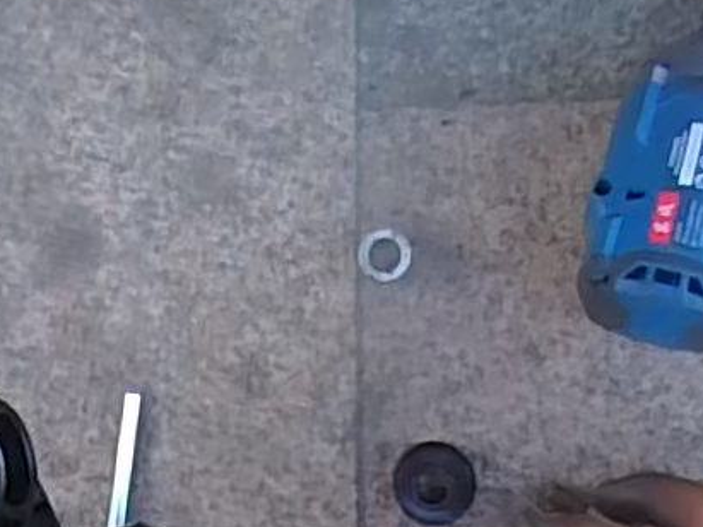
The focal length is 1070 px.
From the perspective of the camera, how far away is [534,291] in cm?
40.8

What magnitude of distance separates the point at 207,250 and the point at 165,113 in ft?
0.191

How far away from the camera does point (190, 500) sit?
16.44 inches

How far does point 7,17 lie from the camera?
0.443m

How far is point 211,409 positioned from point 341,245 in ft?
0.268

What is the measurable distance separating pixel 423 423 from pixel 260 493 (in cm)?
6.8

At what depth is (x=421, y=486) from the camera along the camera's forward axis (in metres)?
0.400

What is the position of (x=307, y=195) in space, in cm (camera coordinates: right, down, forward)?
(-1.8, -2.7, 42.2)

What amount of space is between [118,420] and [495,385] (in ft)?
0.485

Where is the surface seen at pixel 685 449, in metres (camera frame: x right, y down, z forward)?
(0.125, 0.069, 0.397)

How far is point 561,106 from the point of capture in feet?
1.354

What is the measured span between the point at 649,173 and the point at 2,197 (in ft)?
0.836

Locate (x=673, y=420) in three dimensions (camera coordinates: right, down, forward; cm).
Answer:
(12.1, 5.9, 39.8)

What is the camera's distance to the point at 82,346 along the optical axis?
0.428 m

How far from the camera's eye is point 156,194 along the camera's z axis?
42.9 cm

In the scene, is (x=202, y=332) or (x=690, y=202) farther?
(x=202, y=332)

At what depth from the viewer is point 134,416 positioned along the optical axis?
41.9cm

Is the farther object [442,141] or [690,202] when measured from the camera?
[442,141]

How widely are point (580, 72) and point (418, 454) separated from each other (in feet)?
0.525

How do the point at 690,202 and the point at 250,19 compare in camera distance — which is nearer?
the point at 690,202

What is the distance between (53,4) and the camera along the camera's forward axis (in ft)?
1.445
